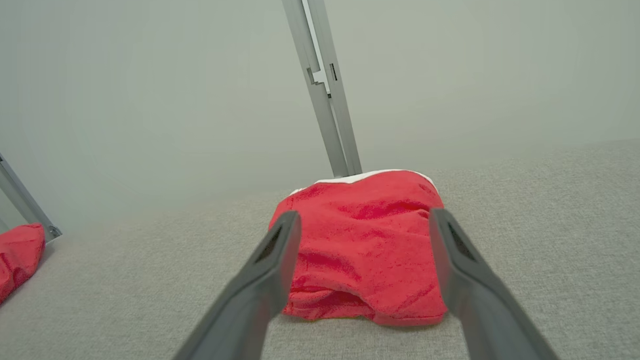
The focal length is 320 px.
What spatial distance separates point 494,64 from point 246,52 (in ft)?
1.695

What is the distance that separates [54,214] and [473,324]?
136.8 centimetres

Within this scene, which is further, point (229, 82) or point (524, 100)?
point (229, 82)

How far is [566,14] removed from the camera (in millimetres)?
552

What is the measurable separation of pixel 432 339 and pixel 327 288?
0.083 meters

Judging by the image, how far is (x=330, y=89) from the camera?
723 millimetres

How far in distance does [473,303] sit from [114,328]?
1.168 feet

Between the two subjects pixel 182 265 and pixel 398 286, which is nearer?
pixel 398 286

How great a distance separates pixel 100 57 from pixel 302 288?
839 mm

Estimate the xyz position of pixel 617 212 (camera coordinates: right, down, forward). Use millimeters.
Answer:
(269, 29, 263)

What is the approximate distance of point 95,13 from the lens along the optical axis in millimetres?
768

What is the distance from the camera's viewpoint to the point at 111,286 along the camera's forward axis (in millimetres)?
386

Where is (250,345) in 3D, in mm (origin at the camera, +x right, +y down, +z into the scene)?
(-15, 36, 70)

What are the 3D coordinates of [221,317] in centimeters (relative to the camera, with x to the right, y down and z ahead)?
(-2.1, 3.0, 7.1)

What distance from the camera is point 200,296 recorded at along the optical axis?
321 millimetres

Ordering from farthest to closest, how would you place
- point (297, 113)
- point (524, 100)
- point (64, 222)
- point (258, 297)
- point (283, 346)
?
1. point (64, 222)
2. point (297, 113)
3. point (524, 100)
4. point (283, 346)
5. point (258, 297)

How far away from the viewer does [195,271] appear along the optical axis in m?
0.363

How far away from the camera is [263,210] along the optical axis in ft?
1.498

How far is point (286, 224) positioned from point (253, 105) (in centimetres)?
72.1

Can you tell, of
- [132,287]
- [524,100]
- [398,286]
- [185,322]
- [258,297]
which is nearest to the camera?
[258,297]

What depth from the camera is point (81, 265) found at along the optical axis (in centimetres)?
46.2

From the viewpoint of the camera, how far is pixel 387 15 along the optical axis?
0.629m

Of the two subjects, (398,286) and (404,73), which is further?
(404,73)
